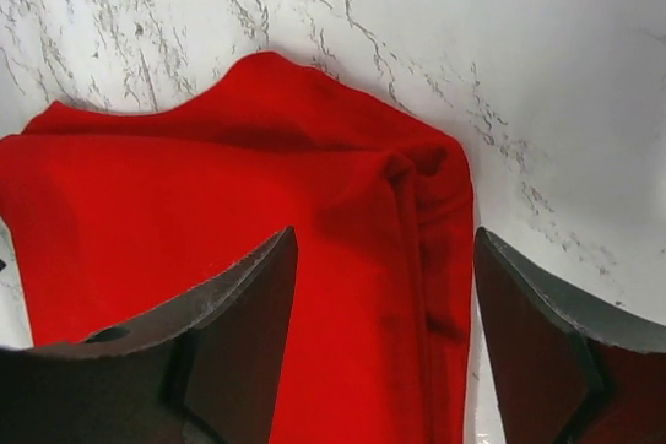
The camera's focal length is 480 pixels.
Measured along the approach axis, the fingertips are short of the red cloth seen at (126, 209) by 2.4 inches.
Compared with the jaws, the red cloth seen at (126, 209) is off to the left.
